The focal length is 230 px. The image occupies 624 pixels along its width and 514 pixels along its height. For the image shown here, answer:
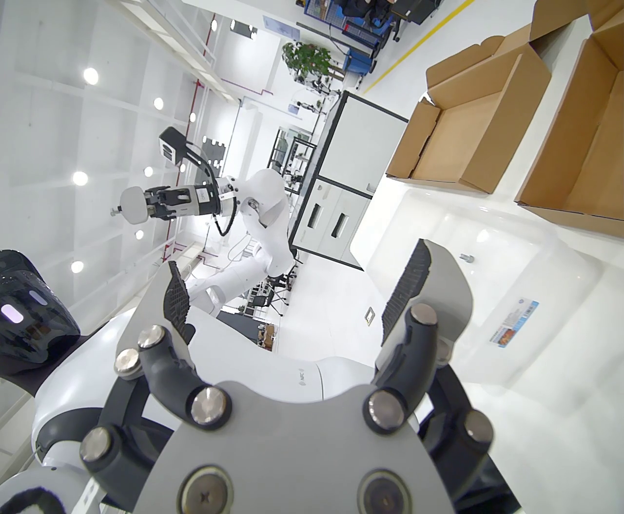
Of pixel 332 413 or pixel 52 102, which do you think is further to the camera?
pixel 52 102

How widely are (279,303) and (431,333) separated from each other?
4639mm

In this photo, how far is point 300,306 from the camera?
397.8cm

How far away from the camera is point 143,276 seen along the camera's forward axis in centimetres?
552.4

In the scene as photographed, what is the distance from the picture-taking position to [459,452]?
57 mm

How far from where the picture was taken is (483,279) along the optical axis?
0.344m

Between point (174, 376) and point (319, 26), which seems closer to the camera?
point (174, 376)

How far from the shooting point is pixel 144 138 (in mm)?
4158

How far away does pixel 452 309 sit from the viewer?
0.076 meters

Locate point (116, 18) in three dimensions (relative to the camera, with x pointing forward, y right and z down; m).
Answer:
(2.812, -2.464, -3.139)

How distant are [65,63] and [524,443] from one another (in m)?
4.475

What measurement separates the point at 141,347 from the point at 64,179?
14.535 feet

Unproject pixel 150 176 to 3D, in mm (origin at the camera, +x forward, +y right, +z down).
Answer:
(4628, -3018, -1472)

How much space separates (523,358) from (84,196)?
15.967 ft

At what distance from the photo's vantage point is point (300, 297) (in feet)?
13.635

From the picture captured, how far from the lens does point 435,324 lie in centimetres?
7.2

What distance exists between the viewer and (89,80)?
284.6cm

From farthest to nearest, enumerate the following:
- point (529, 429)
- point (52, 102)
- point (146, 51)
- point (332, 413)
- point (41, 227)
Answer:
point (146, 51) > point (41, 227) > point (52, 102) > point (529, 429) > point (332, 413)

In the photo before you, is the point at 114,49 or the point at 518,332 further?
the point at 114,49

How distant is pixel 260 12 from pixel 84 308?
6.005m

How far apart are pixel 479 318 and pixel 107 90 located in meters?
4.763

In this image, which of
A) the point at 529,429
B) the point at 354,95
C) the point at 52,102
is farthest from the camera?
the point at 52,102

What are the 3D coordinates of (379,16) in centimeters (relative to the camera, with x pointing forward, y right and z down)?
(345.9, 126.8, -376.5)
